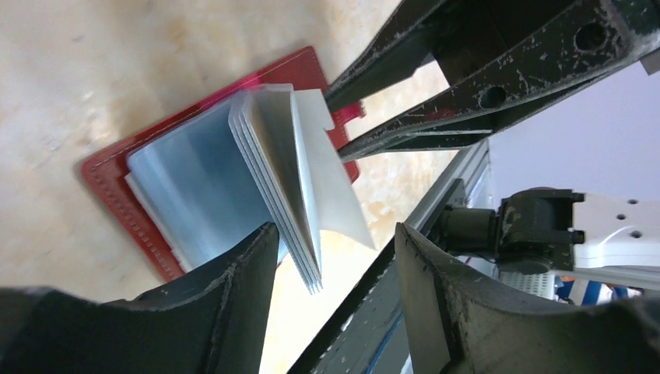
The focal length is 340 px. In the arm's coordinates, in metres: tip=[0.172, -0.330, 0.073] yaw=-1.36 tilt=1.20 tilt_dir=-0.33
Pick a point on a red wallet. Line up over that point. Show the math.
Red wallet: at (296, 70)
Where the gripper would land: (316, 229)
Offset right in the picture ≈ 0.038 m (as if seen from straight overhead; perspective puts the point's pixel left of the landing spot)
Offset up in the picture ≈ 0.099 m
Picture right, in the arm's axes = (cos(yaw), sin(yaw)) = (cos(-1.36), sin(-1.36)) = (0.209, -0.978)
Picture up, in the arm's axes = (-sin(yaw), cos(yaw)) = (0.978, 0.209)
Move = offset right * picture right + offset up * picture up = 0.038 * (0.209, -0.978) + 0.099 * (0.978, 0.209) = (0.105, -0.016) m
Target = tip + move = (0.172, -0.330) + (0.105, -0.016) = (0.277, -0.346) m
Length of the move = sqrt(0.105^2 + (-0.016)^2) = 0.106 m
Lined up before the move (within 0.02 m)? 0.106 >= 0.02, so no
